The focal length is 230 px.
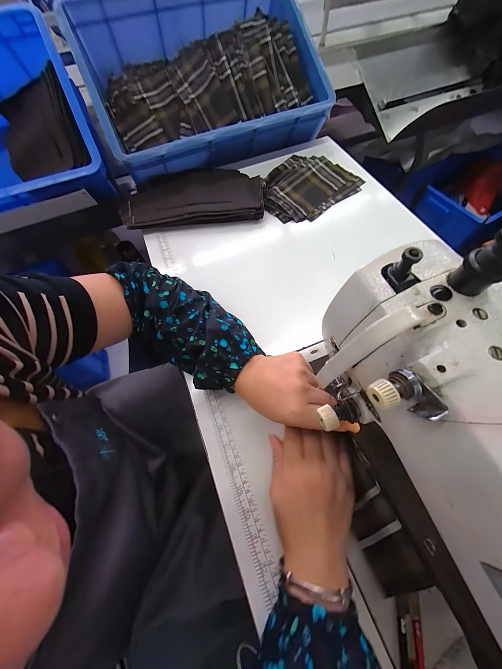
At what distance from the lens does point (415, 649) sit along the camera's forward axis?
21.6cm

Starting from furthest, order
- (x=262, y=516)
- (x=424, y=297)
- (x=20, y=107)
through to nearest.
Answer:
(x=20, y=107)
(x=262, y=516)
(x=424, y=297)

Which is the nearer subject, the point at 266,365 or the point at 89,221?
the point at 266,365

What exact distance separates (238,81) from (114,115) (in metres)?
0.29

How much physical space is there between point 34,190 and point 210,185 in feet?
1.15

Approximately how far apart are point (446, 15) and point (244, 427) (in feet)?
5.08

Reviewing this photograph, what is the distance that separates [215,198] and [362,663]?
2.098 feet

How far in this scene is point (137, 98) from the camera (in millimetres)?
516

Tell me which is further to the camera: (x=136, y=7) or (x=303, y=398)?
(x=136, y=7)

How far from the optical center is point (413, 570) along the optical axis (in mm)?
188

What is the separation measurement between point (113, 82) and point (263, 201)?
42.8 centimetres

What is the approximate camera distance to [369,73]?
0.80 m

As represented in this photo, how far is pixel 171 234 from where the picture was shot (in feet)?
1.57

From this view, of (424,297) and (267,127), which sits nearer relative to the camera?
(424,297)

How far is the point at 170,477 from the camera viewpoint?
0.41m

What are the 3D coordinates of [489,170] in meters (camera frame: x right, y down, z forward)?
(1.094, -0.754, 1.050)

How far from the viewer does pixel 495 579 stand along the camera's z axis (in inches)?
4.34

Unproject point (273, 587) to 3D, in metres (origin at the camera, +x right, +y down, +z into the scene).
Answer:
(0.024, 0.268, 0.242)

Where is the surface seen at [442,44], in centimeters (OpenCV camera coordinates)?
(65.5, -99.4, 78.3)

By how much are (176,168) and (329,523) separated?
0.70 m

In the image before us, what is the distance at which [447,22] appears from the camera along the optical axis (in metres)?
0.82

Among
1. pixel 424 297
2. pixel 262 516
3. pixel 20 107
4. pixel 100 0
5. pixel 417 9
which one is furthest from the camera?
pixel 417 9

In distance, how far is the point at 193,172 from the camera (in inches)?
20.91
